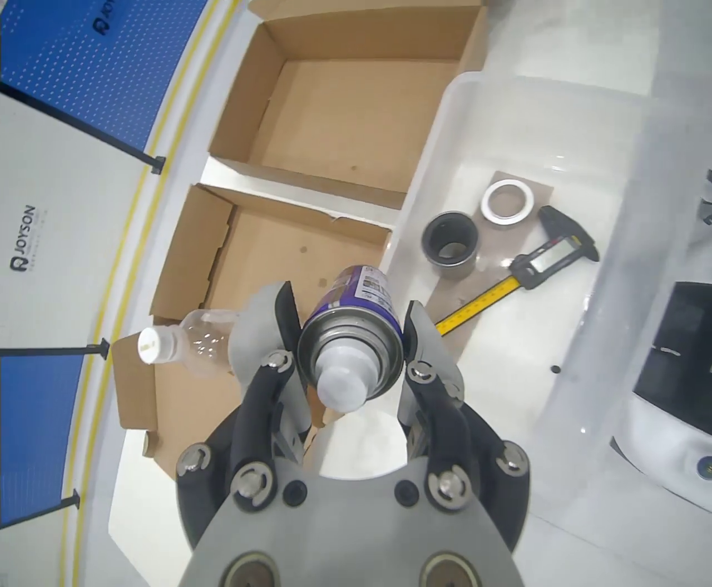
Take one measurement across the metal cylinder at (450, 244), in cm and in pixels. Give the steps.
True span ≈ 4.6 cm
Edge pixels: (421, 241), (476, 248)
Span in the image = √((476 - 421)² + (248 - 241)²) = 55 px
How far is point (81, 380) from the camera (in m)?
1.98
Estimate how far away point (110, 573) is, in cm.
184.6
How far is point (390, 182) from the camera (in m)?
0.33
